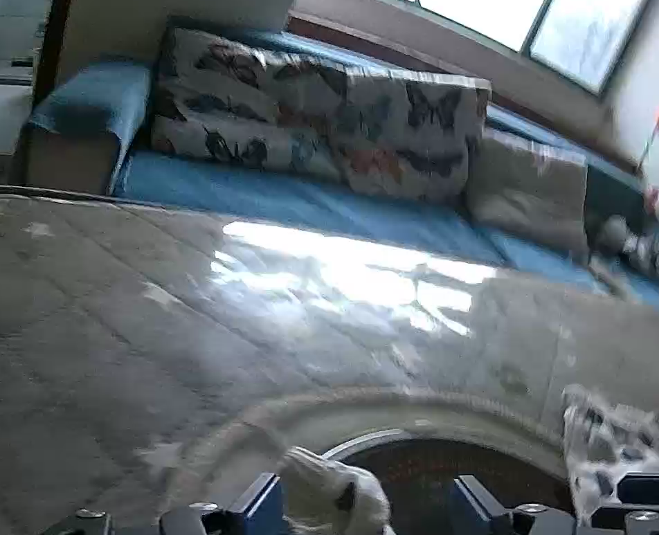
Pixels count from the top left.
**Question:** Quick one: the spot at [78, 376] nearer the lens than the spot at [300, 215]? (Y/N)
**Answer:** Y

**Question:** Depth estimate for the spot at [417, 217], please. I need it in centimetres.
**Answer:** around 158 centimetres

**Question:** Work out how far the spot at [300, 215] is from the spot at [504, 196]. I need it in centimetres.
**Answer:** around 95 centimetres

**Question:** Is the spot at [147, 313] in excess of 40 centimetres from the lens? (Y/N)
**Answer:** N

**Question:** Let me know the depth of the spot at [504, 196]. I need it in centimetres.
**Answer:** around 188 centimetres

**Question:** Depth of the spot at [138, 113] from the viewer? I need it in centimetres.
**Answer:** around 125 centimetres

